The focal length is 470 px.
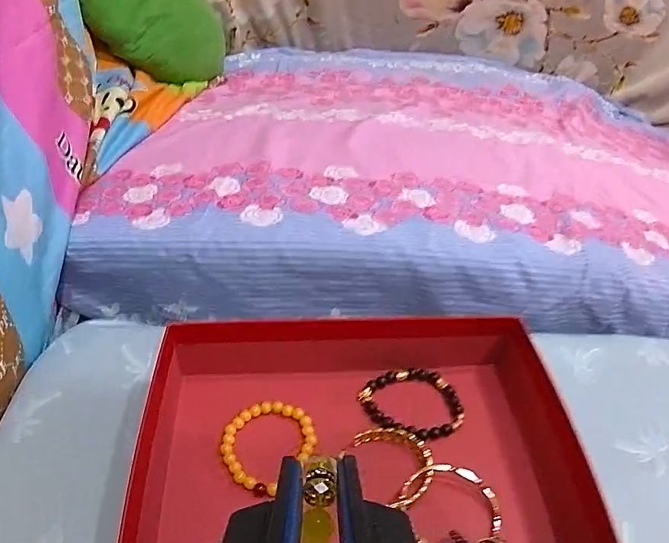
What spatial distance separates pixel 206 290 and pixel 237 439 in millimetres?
165

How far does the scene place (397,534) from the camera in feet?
0.264

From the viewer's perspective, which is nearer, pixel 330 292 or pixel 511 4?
pixel 330 292

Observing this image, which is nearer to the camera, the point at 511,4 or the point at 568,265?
the point at 568,265

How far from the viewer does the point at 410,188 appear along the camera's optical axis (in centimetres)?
48.2

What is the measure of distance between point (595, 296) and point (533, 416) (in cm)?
17.9

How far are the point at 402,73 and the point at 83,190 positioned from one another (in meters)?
0.686

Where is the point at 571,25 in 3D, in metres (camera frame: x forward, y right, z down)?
(0.900, 0.548, -0.599)

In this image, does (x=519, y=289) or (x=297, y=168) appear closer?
(x=519, y=289)

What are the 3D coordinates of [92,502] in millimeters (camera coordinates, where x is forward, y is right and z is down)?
(225, -143, 131)

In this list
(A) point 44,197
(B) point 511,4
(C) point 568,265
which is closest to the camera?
(A) point 44,197

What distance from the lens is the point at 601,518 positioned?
0.185 metres

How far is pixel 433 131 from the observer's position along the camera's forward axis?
25.30 inches

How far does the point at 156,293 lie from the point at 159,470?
0.657ft

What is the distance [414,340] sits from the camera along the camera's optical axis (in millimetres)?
308

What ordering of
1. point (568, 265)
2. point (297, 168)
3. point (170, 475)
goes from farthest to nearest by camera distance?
1. point (297, 168)
2. point (568, 265)
3. point (170, 475)

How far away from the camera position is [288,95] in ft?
2.466

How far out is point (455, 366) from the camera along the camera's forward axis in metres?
0.326

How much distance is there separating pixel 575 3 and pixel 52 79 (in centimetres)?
104.3

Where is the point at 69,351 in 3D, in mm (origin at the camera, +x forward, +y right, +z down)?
(327, -210, 57)

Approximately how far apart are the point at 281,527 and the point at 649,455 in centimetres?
30.6

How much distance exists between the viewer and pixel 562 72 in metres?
0.995

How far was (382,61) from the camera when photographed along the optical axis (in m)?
0.964
